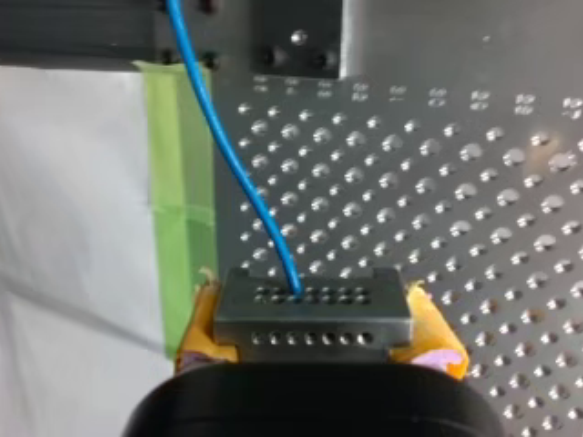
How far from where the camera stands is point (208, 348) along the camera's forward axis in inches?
4.45

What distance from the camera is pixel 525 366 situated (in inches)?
11.33

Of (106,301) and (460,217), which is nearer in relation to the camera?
(460,217)

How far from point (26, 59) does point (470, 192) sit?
0.320 metres

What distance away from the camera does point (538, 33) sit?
24.2 cm

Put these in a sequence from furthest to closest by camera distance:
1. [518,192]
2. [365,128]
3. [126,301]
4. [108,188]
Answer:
[126,301] > [108,188] > [365,128] > [518,192]

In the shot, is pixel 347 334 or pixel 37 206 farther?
pixel 37 206

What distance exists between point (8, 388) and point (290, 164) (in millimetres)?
437

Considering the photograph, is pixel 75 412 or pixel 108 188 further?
pixel 75 412

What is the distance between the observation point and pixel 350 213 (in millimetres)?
309

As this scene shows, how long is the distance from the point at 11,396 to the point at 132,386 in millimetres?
203

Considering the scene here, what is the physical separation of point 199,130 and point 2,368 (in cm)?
38.4

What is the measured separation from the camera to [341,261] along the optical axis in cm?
32.1

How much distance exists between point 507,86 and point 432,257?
0.310ft

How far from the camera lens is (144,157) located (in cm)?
36.8

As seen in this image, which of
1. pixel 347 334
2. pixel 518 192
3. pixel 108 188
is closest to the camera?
pixel 347 334

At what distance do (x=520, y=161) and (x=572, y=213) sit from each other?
0.035 meters

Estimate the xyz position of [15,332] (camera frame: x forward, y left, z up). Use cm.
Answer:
(52.0, 25.9, -10.7)

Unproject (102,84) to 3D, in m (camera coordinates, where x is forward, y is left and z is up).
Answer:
(0.367, 0.124, 0.088)

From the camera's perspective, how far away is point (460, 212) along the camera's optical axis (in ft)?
0.920

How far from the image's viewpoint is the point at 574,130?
24.6 centimetres

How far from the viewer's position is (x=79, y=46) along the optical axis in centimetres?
37.2

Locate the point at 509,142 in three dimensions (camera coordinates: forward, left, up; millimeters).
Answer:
(260, -103, 36)
